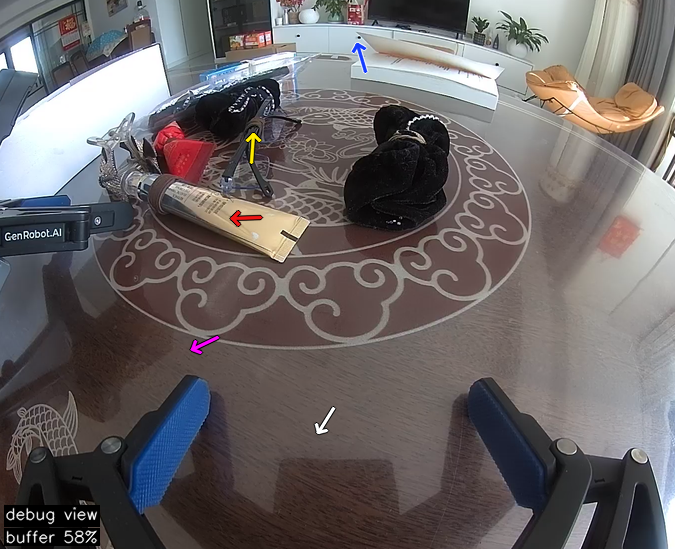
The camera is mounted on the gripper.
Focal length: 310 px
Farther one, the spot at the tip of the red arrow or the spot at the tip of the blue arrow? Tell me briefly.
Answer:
The spot at the tip of the blue arrow is further.
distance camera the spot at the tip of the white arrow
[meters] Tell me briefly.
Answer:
Looks like 0.103 m.
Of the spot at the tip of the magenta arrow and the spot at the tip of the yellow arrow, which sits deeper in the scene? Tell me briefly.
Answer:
I think the spot at the tip of the yellow arrow.
